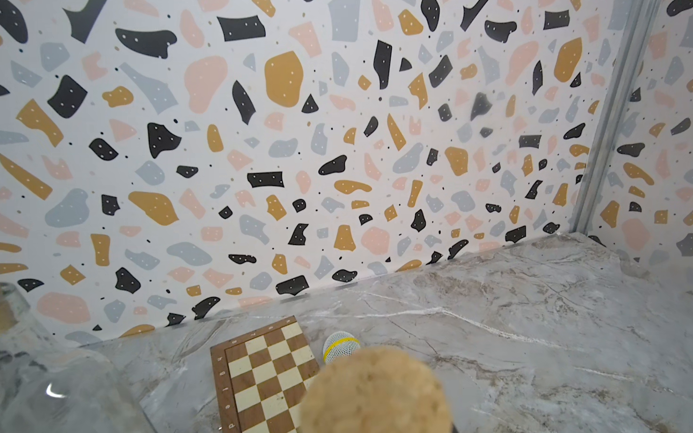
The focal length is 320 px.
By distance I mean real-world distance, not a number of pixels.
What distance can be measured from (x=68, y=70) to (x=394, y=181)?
0.44 meters

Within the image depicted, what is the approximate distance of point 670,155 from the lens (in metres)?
0.52

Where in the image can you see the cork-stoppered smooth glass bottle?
[376, 413]

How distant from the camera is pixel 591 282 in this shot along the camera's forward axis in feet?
1.70

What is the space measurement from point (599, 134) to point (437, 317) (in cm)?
51.1

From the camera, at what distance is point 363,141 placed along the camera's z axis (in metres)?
0.53

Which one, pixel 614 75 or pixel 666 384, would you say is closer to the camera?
pixel 666 384

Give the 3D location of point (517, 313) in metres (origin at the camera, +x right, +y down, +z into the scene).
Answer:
(0.279, 0.148, 0.475)

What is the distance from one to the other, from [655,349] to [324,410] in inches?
22.12

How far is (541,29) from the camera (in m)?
0.53

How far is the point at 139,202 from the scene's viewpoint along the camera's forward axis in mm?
491

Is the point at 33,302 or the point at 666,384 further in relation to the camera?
the point at 33,302

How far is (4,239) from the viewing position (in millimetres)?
469

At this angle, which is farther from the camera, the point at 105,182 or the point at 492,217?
the point at 492,217

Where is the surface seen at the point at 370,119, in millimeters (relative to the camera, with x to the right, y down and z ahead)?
(42, -141, 523)

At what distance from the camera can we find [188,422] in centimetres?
38.5

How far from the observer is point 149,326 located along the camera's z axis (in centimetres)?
56.0

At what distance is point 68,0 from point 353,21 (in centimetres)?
31.7
